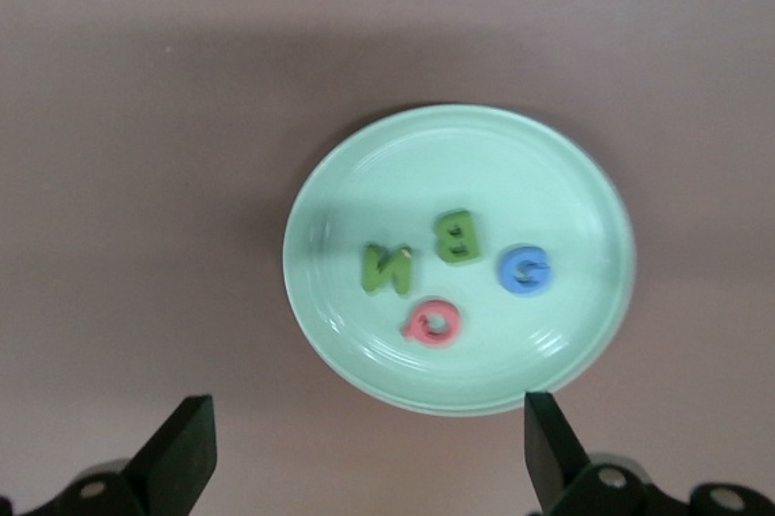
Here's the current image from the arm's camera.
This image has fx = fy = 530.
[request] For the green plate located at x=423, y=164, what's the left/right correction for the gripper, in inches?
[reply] Right 0.9 in
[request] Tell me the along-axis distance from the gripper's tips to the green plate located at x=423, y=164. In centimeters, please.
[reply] 14.5 cm
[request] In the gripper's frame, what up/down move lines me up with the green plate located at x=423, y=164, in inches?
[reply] Up 2.7 in
